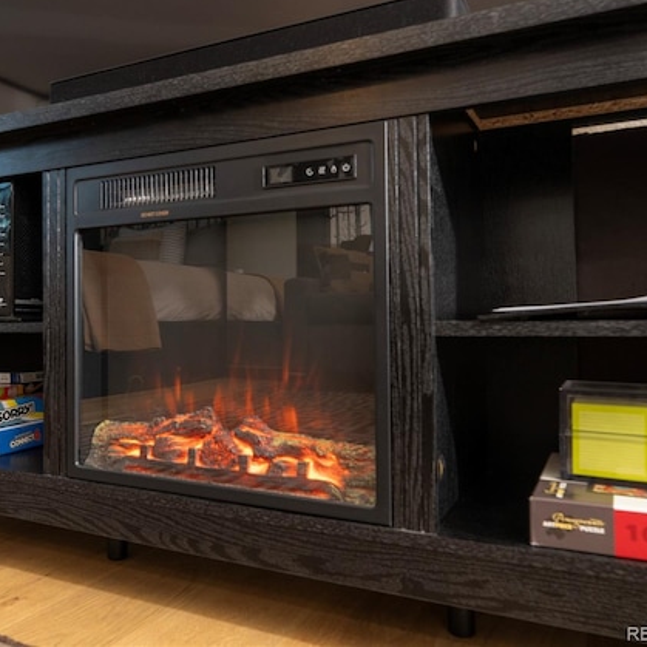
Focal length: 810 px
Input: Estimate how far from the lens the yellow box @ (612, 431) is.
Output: 37.7 inches
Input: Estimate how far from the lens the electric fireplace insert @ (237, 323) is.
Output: 43.5 inches
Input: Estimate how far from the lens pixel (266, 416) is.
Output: 43.4 inches
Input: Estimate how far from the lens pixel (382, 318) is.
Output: 38.0 inches
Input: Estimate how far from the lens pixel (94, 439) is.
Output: 46.7 inches
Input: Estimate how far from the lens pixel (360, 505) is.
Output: 38.8 inches
